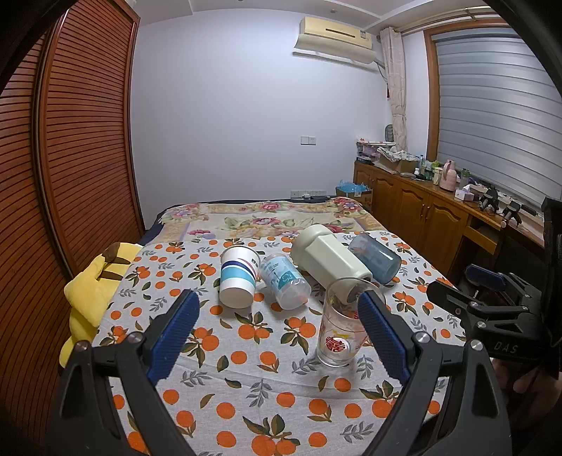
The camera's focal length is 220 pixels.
Which of the striped paper cup and the blue tumbler is at the greater distance from the camera? Answer in a sentence. Comparing how far the striped paper cup and the blue tumbler are from the camera, the farther is the blue tumbler.
How far away from the viewer does the floral blanket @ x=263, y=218 sit? Answer in a sentence. The camera is separated from the floral blanket by 1.306 m.
Given the cream flask and the cloth, return the one closer to the camera. Answer in a sentence. Weighing the cream flask against the cloth for camera distance, the nearer is the cloth.
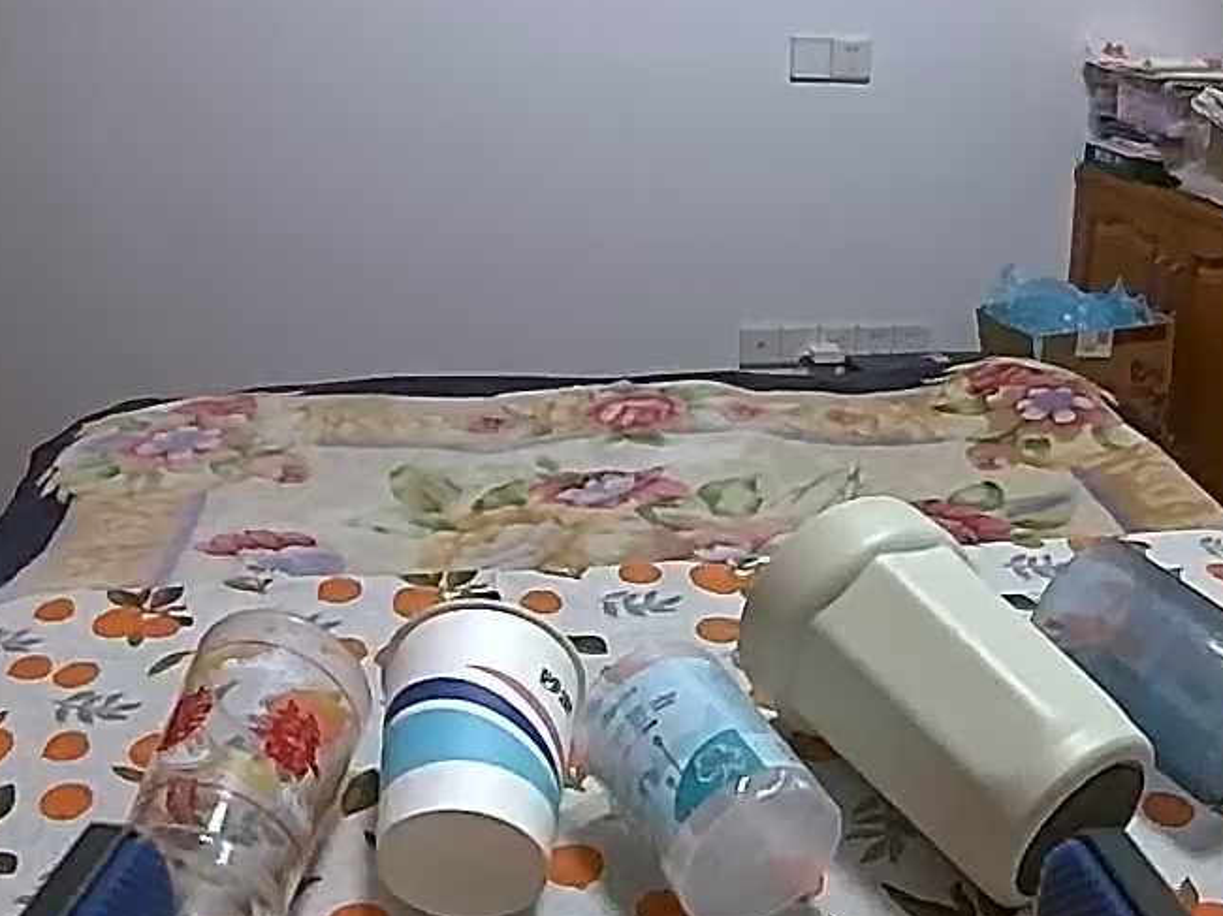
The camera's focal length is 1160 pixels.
Which of the blue label and the blue translucent cup is at the greater distance from the camera? Answer in a sentence. Comparing how far the blue label and the blue translucent cup are from the camera, the farther is the blue translucent cup.
How far away from the viewer does the large cream tumbler sit? Answer in a sentence. The camera is separated from the large cream tumbler by 0.337 m.
